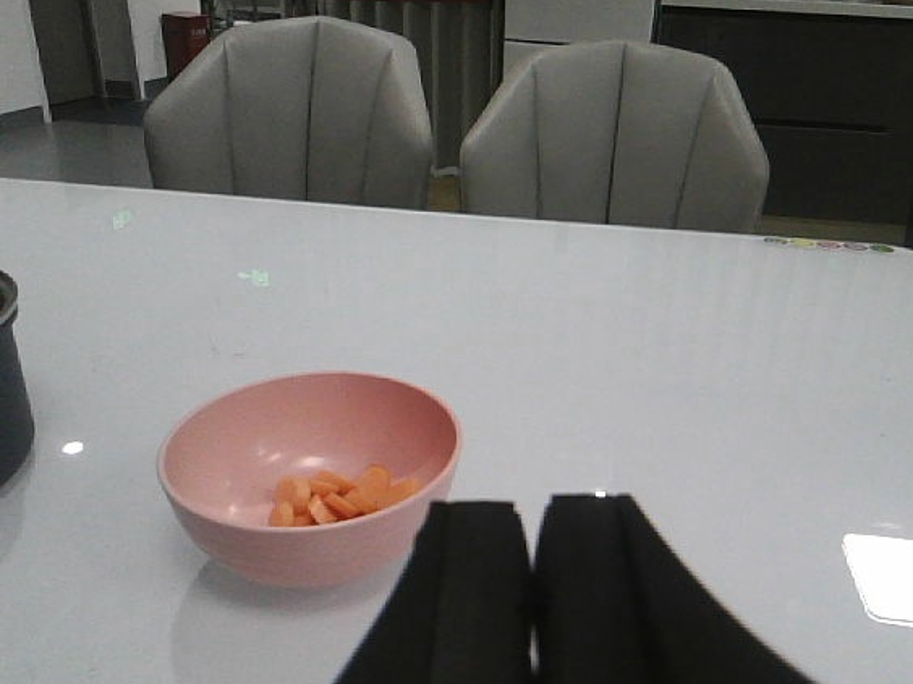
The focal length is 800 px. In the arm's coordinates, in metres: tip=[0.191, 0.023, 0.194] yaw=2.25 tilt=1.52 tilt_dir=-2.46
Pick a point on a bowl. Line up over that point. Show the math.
Bowl: at (340, 422)
Where the gripper would land: (534, 558)
Offset right in the picture ≈ -0.098 m
Offset up in the picture ≈ 0.278 m
Picture right, in the arm's axes = (cos(yaw), sin(yaw)) = (cos(2.25), sin(2.25)) = (-0.628, 0.778)
Picture up, in the arm's axes = (-sin(yaw), cos(yaw)) = (-0.778, -0.628)
Move = offset right * picture right + offset up * picture up = -0.098 * (-0.628, 0.778) + 0.278 * (-0.778, -0.628) = (-0.155, -0.251) m
New position = tip + move = (0.191, 0.023) + (-0.155, -0.251) = (0.036, -0.228) m
Length of the move = sqrt((-0.155)^2 + (-0.251)^2) = 0.295 m
Lined up before the move (within 0.02 m)? 0.295 >= 0.02, so no
